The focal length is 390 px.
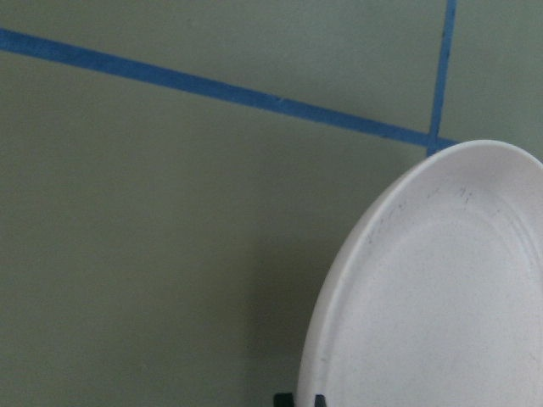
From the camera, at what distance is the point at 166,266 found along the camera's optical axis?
0.731 ft

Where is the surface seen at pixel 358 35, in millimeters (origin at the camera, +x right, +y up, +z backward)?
(58, 115, -266)

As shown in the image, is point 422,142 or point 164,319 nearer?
point 164,319

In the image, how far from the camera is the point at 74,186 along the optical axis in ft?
0.661

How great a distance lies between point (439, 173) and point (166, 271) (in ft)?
0.509

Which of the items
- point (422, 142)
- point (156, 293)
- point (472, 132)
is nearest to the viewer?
point (156, 293)

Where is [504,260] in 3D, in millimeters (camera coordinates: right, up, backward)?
(142, -34, -241)

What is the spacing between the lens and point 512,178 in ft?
0.728

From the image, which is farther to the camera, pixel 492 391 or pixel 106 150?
pixel 492 391

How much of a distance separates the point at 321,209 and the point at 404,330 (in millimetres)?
93

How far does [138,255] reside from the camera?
21.6 cm

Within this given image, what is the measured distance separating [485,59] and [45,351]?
36.5 centimetres

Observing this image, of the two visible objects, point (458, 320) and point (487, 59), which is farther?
point (487, 59)

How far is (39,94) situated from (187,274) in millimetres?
120

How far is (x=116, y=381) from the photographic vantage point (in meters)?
0.215

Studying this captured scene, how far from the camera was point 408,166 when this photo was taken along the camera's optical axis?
29.1cm

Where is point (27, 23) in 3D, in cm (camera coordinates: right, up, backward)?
(-11.8, 8.8, -18.9)

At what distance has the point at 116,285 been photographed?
0.212 metres

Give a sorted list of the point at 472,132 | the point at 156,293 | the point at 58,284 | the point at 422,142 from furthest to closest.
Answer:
the point at 472,132
the point at 422,142
the point at 156,293
the point at 58,284

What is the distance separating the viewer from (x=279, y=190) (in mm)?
248

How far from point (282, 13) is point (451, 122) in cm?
15.7

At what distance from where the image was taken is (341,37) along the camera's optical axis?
26.1cm

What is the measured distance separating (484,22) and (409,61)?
3.45 inches
